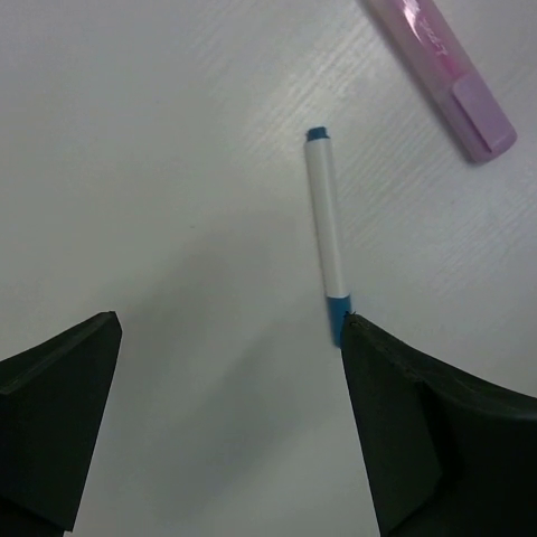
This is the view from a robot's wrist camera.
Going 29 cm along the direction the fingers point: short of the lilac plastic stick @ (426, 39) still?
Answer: no
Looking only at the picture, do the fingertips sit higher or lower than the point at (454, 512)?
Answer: higher
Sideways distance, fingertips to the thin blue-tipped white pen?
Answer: right: 4.8 cm
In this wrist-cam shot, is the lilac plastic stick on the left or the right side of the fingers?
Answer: right
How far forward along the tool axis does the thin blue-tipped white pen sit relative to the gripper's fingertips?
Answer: 11.4 cm
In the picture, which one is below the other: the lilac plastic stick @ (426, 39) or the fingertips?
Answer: the fingertips
